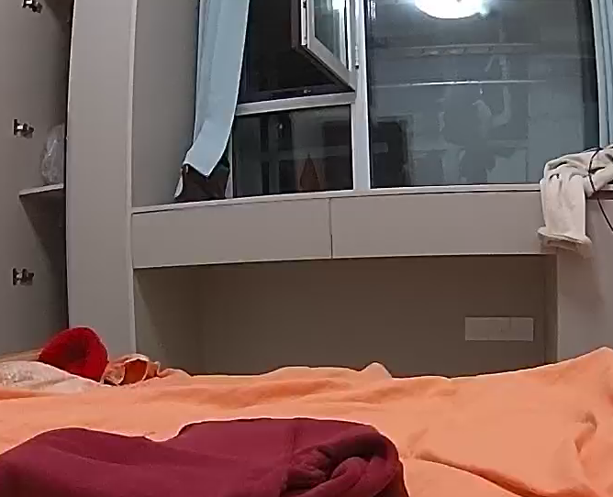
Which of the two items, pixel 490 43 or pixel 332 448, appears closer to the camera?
pixel 332 448

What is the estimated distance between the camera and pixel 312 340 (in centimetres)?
257.2

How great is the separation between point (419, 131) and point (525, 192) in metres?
0.982

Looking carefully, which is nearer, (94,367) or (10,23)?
(94,367)

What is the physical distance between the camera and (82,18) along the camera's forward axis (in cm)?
234.3

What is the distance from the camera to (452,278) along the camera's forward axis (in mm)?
2446

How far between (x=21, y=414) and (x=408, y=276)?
1.899 m

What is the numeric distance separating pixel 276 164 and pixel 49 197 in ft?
3.146

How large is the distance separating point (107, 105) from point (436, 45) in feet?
4.545

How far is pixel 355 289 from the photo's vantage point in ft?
8.322

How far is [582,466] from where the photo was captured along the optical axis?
0.448 meters

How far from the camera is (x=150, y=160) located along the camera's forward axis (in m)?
2.366

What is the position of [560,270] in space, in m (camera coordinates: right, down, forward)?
(0.716, 0.050, 1.848)

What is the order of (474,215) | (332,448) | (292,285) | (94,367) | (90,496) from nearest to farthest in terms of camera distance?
(90,496), (332,448), (94,367), (474,215), (292,285)

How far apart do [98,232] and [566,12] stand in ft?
6.859

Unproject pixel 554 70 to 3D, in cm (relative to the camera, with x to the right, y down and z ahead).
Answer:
(102.3, -78.3, 269.0)

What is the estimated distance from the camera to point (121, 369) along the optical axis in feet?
5.127

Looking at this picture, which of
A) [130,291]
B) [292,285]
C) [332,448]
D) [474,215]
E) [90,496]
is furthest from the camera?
[292,285]

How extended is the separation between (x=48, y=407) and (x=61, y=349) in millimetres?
827

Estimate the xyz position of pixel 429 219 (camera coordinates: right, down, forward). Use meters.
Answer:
(0.354, -0.088, 1.973)

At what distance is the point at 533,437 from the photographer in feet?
1.768

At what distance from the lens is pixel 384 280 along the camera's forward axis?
2510mm
